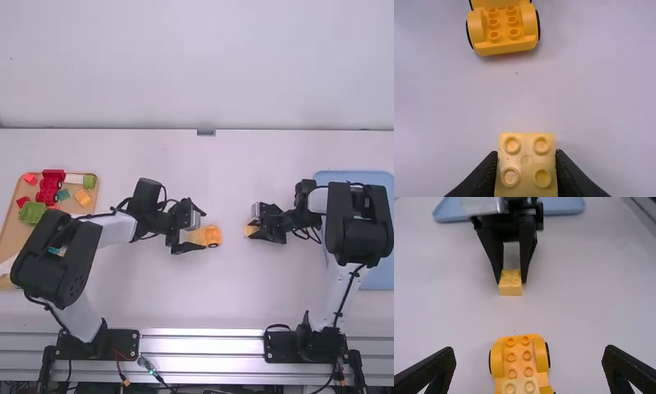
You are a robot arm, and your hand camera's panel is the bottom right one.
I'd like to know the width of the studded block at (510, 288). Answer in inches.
1.2 inches
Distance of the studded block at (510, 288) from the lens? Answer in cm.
23.1 centimeters
